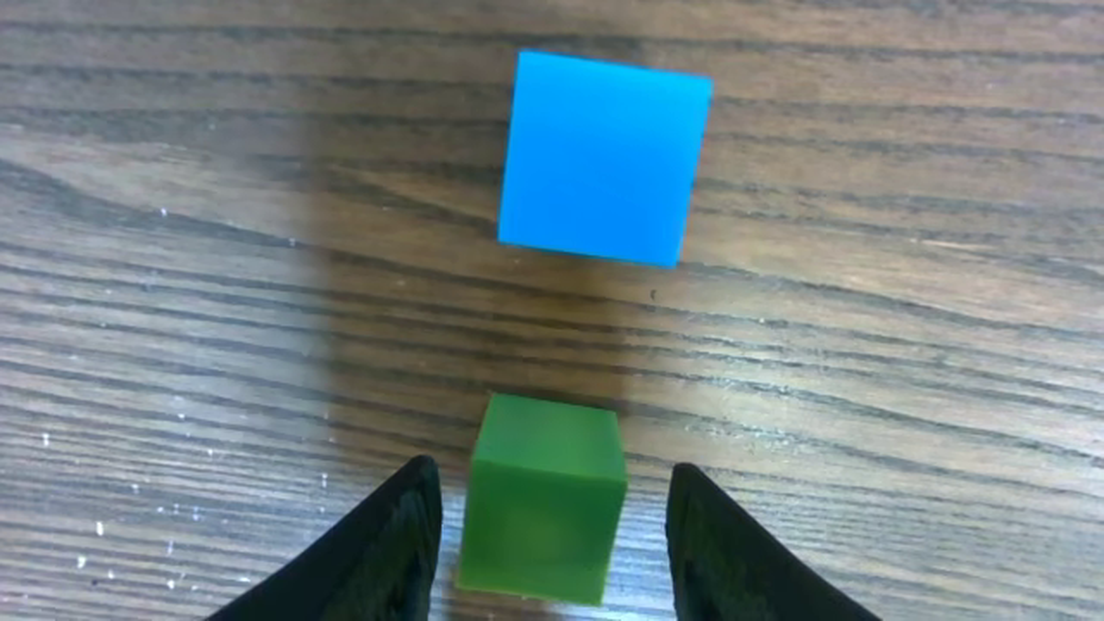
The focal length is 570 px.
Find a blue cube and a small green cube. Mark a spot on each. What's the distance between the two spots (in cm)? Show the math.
Blue cube: pixel (604, 157), depth ≈ 8.0 cm
Small green cube: pixel (549, 506), depth ≈ 8.9 cm
Offset across the image ≈ 5.3 cm
Depth offset = 8.9 − 8.0 = 0.9 cm
Total distance = √(offset across the image² + depth offset²) = √(5.3² + 0.9²) = 5.4 cm
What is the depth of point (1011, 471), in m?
0.119
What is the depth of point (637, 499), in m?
0.123
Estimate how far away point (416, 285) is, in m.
0.111
